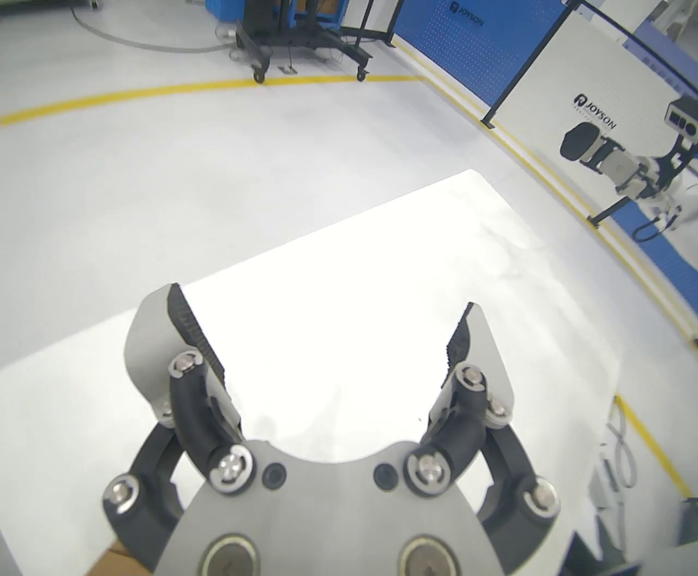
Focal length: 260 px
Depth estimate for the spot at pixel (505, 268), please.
Roughly 55.1 centimeters.

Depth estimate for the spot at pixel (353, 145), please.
Roughly 168.1 centimeters.

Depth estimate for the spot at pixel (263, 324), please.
Roughly 31.6 centimeters.

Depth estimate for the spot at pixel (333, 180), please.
Roughly 146.2 centimeters.

